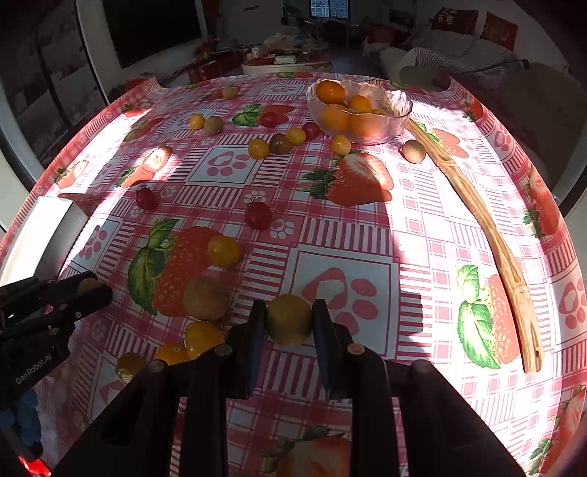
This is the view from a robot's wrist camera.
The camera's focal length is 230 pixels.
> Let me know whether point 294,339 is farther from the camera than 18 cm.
no
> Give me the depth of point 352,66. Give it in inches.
about 80.6 in
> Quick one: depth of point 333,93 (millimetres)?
about 211 mm
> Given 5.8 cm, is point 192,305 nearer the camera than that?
no
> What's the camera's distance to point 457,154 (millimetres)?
about 210 mm
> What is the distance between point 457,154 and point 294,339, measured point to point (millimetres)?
about 293 mm
